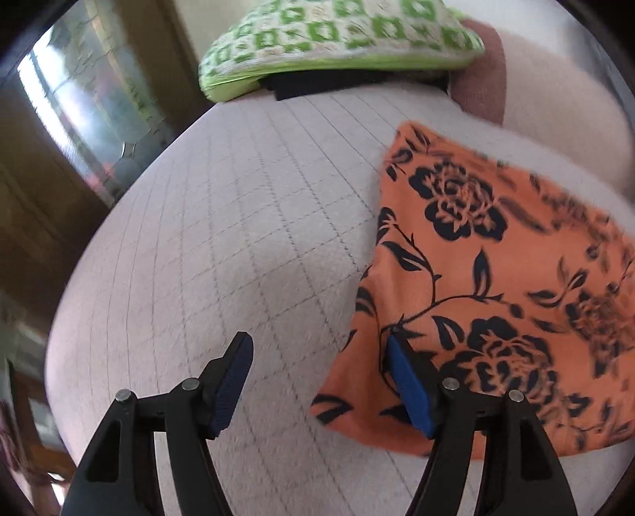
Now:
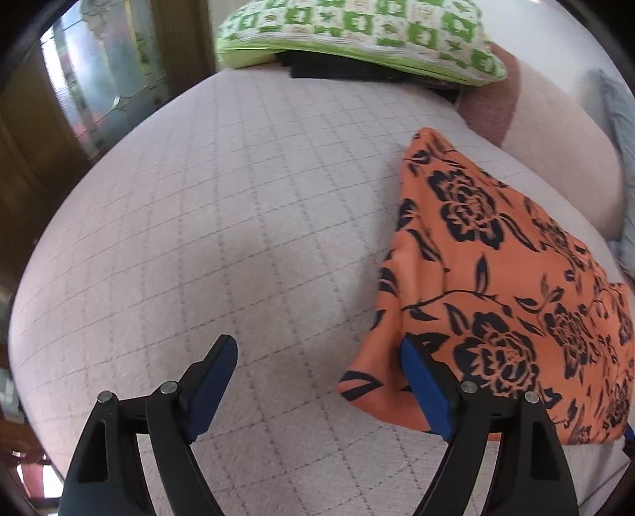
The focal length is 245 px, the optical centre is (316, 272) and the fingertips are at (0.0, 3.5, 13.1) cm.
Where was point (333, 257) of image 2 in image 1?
[319, 279]
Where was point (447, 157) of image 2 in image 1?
[432, 149]
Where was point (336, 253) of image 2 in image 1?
[322, 274]
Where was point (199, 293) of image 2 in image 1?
[199, 327]
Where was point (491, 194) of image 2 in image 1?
[488, 178]
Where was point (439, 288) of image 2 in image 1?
[427, 299]
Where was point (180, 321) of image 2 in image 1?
[184, 353]
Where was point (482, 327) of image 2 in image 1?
[481, 337]
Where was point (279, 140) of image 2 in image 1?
[266, 167]
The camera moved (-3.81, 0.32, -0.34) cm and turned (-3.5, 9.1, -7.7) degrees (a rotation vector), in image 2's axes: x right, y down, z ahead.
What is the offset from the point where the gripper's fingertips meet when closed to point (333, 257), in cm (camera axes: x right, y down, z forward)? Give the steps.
Same point in image 1: (319, 279)
Lens distortion: small
With the camera's turn undone = (319, 279) rotated by (3.5, -9.1, 7.7) degrees = (280, 262)
Shift in x = 280 − 333 = -53 px
Pixels from centre = 280 − 316 = -36 px
Depth = (focal length × move right − pixels from centre × move ahead) ÷ shift = (245 × (-3.81) − (-36) × (-0.34)) ÷ (-53) = (-933.45 − 12.24) ÷ (-53) = -945.69 ÷ (-53) = 17.8 cm
Right of the camera = (x − centre x) × depth ÷ focal length = (333 − 316) × 17.8 ÷ 245 = 1.2 cm
Down from the camera = (y − centre y) × depth ÷ focal length = (257 − 272) × 17.8 ÷ 245 = -1.1 cm
From the fingertips = (right, down, depth) − fingertips = (1.2, -1.1, 17.8) − (0.0, 3.5, 13.1) = (1.2, -4.6, 4.7) cm
Between the fingers? no
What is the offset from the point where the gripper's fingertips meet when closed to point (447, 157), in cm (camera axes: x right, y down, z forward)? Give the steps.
Same point in image 1: (432, 149)
Lens distortion: too large to triangulate
Depth by eye ≈ 19.8 cm
Right of the camera ≈ 12.9 cm
Down from the camera ≈ -11.3 cm
From the fingertips = (right, down, depth) − fingertips = (12.9, -11.3, 19.8) − (0.0, 3.5, 13.1) = (12.9, -14.8, 6.7) cm
Between the fingers? no
